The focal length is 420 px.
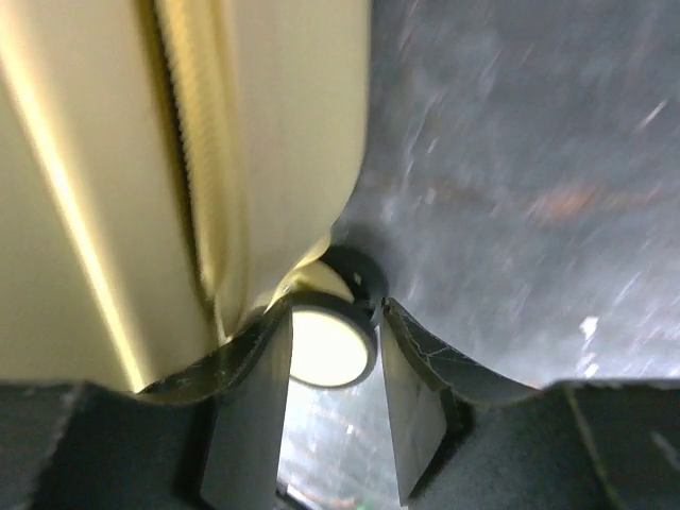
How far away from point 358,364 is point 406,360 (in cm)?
12.3

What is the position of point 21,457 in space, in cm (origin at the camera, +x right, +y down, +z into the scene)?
(-2.3, 1.5, 3.0)

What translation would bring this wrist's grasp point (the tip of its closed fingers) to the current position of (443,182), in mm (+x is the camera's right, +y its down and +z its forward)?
(45, -48, 22)

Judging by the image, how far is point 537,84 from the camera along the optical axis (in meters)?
0.14

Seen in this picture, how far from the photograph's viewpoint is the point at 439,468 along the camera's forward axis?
0.210ft

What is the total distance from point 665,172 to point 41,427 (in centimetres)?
16.9

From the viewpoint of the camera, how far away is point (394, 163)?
0.18 metres

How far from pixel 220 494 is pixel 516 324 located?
0.16m

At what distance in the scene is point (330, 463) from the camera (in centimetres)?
33.8

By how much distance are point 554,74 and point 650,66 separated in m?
0.03

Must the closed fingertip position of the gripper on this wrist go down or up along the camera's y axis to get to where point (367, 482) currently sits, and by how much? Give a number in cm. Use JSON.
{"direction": "down", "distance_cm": 16.2}

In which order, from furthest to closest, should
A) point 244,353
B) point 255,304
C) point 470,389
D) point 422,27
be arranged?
1. point 422,27
2. point 255,304
3. point 244,353
4. point 470,389

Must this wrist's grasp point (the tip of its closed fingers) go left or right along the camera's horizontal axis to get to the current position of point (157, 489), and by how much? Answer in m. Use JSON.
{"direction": "left", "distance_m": 0.019}

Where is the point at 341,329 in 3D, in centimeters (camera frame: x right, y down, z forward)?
(0.1, 3.5, 19.7)

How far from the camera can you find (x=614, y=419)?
0.03 meters

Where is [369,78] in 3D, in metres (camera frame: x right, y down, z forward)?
(0.012, -0.071, 0.165)

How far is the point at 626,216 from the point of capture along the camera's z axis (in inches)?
5.69

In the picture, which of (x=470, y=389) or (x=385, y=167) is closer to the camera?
(x=470, y=389)

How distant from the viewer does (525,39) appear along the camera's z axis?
13.4 centimetres

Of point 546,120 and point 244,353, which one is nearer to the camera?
point 244,353

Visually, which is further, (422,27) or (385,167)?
(385,167)

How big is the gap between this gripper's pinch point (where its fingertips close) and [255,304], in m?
0.03

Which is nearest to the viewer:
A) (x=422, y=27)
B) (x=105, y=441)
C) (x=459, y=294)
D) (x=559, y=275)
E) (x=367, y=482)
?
(x=105, y=441)

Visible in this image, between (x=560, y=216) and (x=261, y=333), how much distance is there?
119mm

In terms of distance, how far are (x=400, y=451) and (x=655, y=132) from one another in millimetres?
124

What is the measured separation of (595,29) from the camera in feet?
0.41

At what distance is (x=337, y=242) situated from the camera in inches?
8.52
